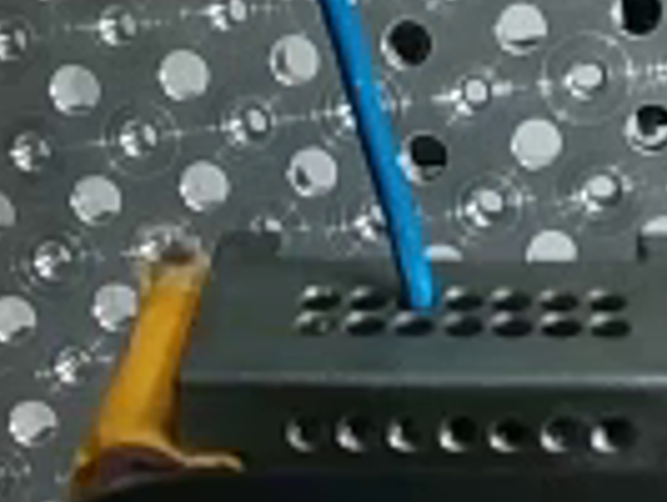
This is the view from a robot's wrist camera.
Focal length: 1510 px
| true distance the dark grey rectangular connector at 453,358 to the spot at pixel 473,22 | 6.2 inches |
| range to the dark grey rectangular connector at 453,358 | 4.4 inches |
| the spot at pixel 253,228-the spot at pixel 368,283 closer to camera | the spot at pixel 368,283 |
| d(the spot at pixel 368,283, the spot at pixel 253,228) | 6.1 inches |
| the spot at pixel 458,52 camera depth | 10.4 inches |
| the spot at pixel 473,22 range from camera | 10.3 inches |
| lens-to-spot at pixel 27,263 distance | 11.2 inches |
